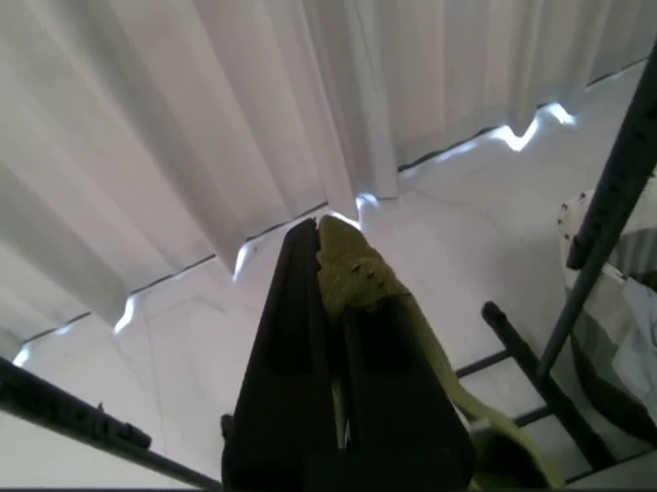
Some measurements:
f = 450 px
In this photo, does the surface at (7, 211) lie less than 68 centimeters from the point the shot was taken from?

Nope

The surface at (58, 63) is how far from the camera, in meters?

That's 0.829 meters.

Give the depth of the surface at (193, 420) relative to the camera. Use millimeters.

The camera is 1122 millimeters from the surface at (193, 420).

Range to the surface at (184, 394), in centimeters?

Estimated at 116.9 centimeters.

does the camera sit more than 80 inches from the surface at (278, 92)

Nope

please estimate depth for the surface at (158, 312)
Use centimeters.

Depth: 134.0 centimeters.

